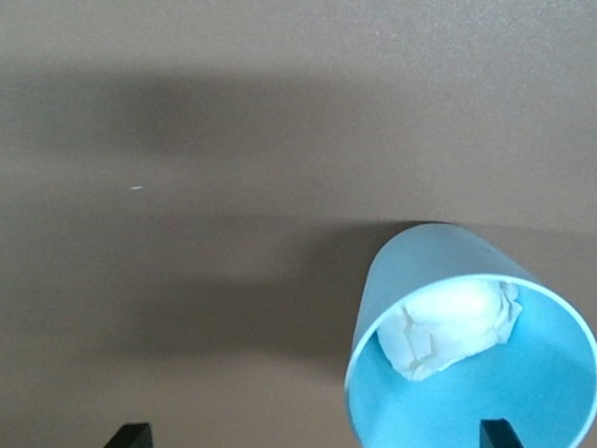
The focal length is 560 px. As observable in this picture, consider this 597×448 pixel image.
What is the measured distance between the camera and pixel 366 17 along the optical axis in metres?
0.204

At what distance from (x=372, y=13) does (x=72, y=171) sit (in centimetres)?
13.3

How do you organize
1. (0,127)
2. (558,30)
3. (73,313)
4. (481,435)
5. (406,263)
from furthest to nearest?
(73,313), (0,127), (558,30), (406,263), (481,435)

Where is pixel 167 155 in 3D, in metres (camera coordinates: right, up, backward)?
(-0.051, 0.027, -0.226)

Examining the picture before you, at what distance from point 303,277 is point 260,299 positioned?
21 millimetres

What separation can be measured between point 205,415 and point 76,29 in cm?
17.3

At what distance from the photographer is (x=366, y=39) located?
0.677 feet

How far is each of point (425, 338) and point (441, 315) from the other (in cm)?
1.1

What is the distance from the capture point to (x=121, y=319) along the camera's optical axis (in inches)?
9.86

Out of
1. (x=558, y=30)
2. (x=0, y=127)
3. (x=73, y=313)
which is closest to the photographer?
(x=558, y=30)

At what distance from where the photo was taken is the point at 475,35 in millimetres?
202

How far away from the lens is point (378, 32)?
0.673ft

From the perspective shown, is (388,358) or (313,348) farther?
(313,348)

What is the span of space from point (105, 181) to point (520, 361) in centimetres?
17.5

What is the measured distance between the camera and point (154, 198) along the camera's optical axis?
23.2 cm

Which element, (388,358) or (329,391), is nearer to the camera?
(388,358)

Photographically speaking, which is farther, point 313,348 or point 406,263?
point 313,348

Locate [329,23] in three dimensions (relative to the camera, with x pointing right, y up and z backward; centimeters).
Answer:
(1.2, 7.4, -20.6)

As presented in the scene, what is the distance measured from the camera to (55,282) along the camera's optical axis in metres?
0.247

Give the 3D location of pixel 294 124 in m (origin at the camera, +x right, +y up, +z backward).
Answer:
(-0.001, 0.039, -0.218)

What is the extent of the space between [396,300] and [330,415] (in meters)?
0.130

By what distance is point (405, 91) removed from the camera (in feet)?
0.691

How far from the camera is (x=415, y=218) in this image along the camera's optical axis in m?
0.225
